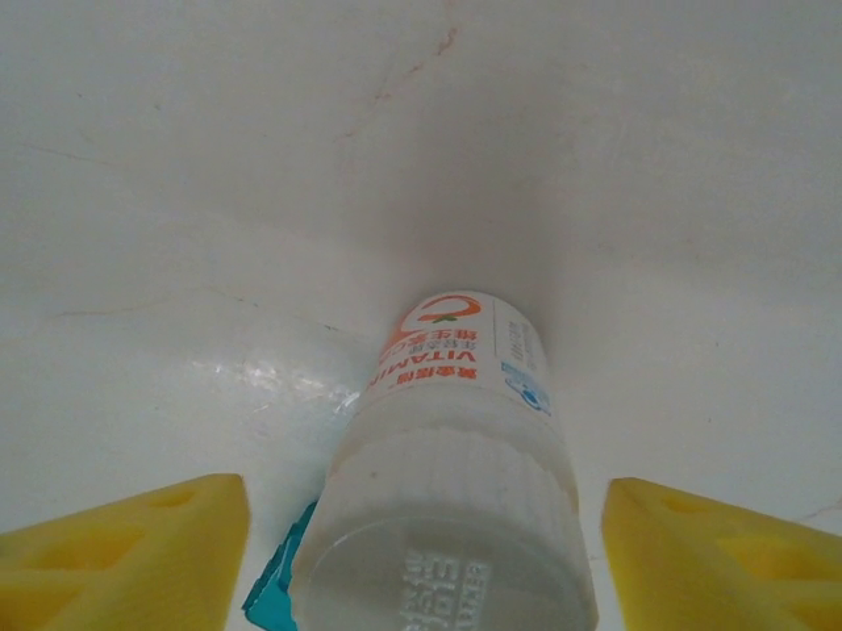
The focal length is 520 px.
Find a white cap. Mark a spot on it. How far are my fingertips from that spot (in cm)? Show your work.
Where the fingertips would meet: at (425, 500), depth ≈ 9.4 cm
White cap: at (440, 529), depth ≈ 6.1 cm
Ahead = object depth - fingertip depth = 6.1 - 9.4 = -3.3 cm
Right of the fingertips ≈ 0.1 cm
Down from the fingertips ≈ -0.9 cm
Total distance = sqrt(ahead^2 + right^2 + down^2) = sqrt((-3.3)^2 + 0.1^2 + (-0.9)^2) = 3.4 cm
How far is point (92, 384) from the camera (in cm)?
16.2
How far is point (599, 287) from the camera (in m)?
0.132
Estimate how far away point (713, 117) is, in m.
0.115
